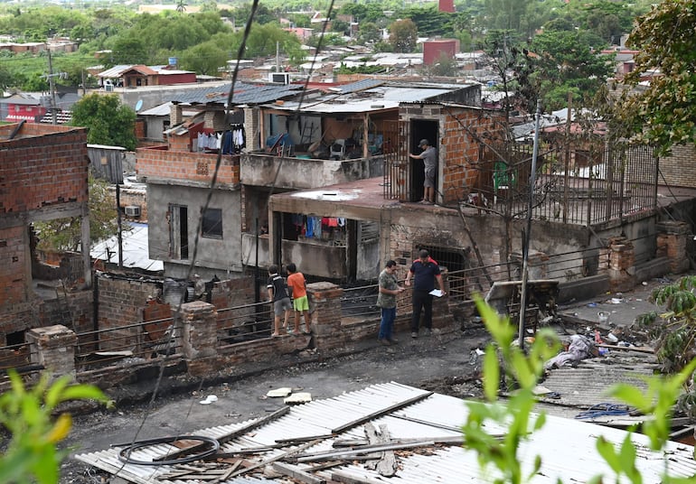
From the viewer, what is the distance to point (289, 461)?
429 inches

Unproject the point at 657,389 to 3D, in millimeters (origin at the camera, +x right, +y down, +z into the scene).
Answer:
(1053, 503, 3637)

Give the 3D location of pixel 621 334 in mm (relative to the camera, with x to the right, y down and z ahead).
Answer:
(4273, 1448, 16703)

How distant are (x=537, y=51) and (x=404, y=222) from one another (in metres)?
44.0

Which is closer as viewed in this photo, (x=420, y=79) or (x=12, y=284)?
(x=12, y=284)

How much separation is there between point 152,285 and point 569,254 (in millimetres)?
9578

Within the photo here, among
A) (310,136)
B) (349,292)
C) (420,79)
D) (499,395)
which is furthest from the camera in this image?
(420,79)

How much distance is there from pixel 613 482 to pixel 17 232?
1846 cm

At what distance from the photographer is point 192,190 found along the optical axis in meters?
32.4

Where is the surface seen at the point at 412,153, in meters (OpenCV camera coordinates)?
(1.37, -1.87, 22.66)

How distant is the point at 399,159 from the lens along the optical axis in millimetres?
22781

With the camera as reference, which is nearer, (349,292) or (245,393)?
(245,393)

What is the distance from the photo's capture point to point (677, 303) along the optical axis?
39.7 ft

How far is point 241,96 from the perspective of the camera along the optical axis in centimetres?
3312

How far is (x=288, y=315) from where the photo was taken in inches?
675

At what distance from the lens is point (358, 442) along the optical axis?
11227mm

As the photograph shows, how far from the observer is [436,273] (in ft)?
56.1

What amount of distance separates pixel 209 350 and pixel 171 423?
2.20 meters

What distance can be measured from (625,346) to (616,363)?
1013mm

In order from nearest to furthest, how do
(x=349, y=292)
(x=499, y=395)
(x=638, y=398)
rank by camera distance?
(x=638, y=398) < (x=499, y=395) < (x=349, y=292)

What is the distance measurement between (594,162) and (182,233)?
50.7ft

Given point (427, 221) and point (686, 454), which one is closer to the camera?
point (686, 454)

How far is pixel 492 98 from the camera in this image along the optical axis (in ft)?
158
